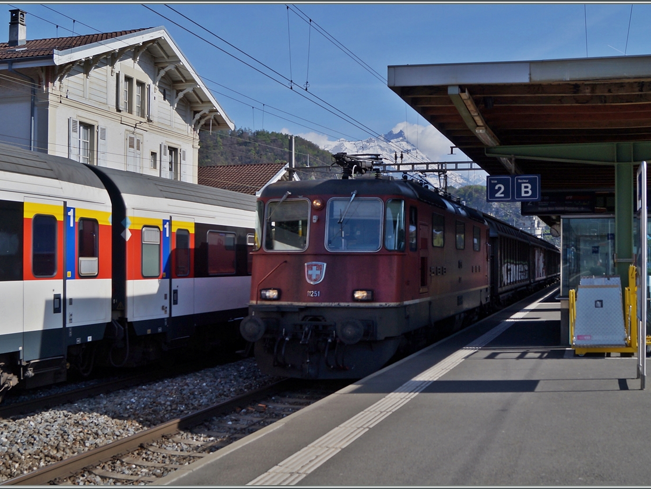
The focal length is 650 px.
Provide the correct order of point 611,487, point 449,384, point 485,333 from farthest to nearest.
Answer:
point 485,333, point 449,384, point 611,487

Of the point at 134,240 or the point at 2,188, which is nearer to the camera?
the point at 2,188

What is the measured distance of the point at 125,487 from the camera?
4.97 m

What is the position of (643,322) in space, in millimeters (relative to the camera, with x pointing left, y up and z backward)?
(-3667, -905, -7583)

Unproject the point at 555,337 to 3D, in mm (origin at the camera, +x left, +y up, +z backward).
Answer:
(-4609, -1861, -13128)

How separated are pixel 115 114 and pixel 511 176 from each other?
46.1 ft

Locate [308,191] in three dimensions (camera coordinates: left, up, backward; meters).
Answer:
(0.27, 0.85, -10.37)

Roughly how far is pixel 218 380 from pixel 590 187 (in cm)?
1407

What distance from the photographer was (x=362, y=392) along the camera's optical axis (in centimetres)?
799

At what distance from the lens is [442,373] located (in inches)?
358

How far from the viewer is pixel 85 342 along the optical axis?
33.8 ft

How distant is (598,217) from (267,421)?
8925 mm

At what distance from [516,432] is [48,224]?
22.2 ft

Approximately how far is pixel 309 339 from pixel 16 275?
414 centimetres

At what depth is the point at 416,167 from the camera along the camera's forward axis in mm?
44747

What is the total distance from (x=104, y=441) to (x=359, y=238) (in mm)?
4631

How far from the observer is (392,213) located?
33.1 ft

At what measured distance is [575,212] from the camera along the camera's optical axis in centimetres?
1728

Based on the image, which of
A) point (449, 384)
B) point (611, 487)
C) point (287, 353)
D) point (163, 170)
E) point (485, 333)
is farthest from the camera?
point (163, 170)

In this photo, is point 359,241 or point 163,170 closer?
point 359,241

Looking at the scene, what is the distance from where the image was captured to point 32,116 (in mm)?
19412

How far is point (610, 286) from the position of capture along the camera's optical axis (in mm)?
10140

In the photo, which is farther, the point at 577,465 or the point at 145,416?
the point at 145,416
